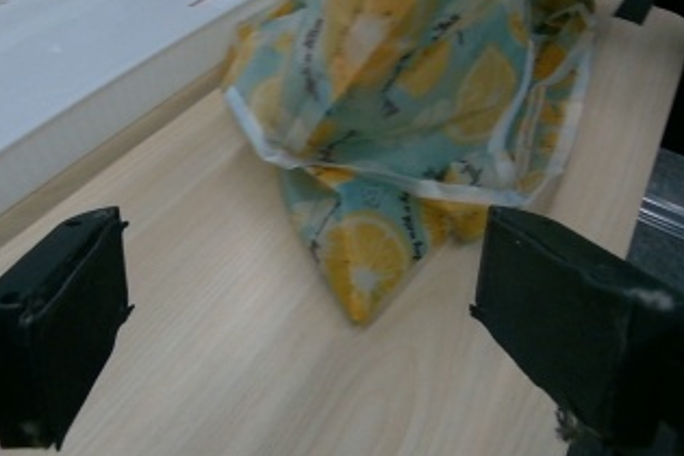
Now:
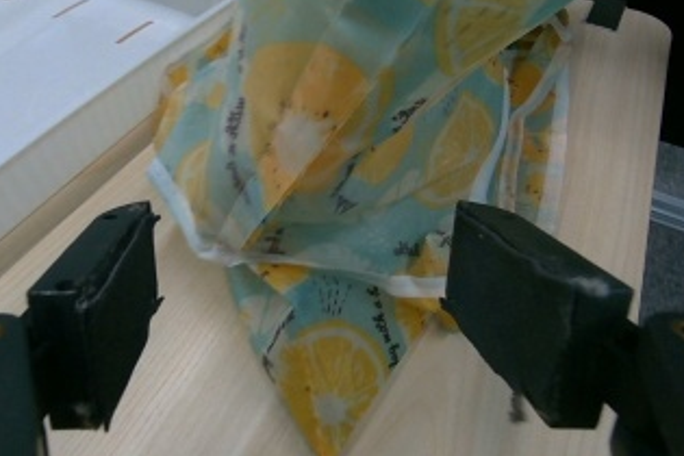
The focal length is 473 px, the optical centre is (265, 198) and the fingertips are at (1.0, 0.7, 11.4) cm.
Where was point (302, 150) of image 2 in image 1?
[367, 43]
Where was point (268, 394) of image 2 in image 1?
[311, 275]
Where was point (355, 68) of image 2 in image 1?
out of view
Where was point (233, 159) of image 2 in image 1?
[308, 65]
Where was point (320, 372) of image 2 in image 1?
[358, 249]
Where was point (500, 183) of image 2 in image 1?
[518, 137]
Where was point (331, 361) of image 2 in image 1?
[367, 242]
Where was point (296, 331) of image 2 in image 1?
[342, 215]
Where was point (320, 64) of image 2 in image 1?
out of view
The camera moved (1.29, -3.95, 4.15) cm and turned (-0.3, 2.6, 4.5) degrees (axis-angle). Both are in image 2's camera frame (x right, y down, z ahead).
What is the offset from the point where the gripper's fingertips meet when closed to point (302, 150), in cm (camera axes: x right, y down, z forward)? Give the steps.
Same point in image 1: (367, 43)
Lens distortion: small
Corrected for the turn = (367, 43) rotated by (0.3, -2.6, -4.5) degrees = (332, 35)
Disparity in y = 35 − 150 = -115 px
Pixels from centre = 35 − 198 = -163 px
Depth = (focal length × move down − pixels from centre × move ahead) / disparity = (473 × (-3.95) − (-163) × 4.15) / (-115) = (-1868.35 − (-676.45)) / (-115) = -1191.9 / (-115) = 10.4 cm
Right of the camera = (x − centre x) × depth / focal length = (302 − 265) × 10.4 / 473 = 0.8 cm
Down from the camera = (y − centre y) × depth / focal length = (150 − 198) × 10.4 / 473 = -1.1 cm
Offset = (right, down, depth) − fingertips = (0.8, -1.1, 10.4) − (1.0, 0.7, 11.4) = (-0.2, -1.8, -1.0) cm
Between the fingers? no
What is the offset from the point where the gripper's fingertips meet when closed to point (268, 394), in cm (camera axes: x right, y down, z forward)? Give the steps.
Same point in image 1: (311, 275)
Lens distortion: small
Corrected for the turn = (311, 275) rotated by (0.3, -2.6, -4.5) degrees = (295, 269)
Disparity in y = 269 − 394 = -125 px
Pixels from centre = 269 − 198 = 71 px
Depth = (focal length × move down − pixels from centre × move ahead) / disparity = (473 × (-3.95) − 71 × 4.15) / (-125) = (-1868.35 − 294.65) / (-125) = -2163 / (-125) = 17.3 cm
Right of the camera = (x − centre x) × depth / focal length = (268 − 265) × 17.3 / 473 = 0.1 cm
Down from the camera = (y − centre y) × depth / focal length = (394 − 198) × 17.3 / 473 = 7.2 cm
Offset = (right, down, depth) − fingertips = (0.1, 7.2, 17.3) − (1.0, 0.7, 11.4) = (-0.9, 6.5, 5.9) cm
Between the fingers? no
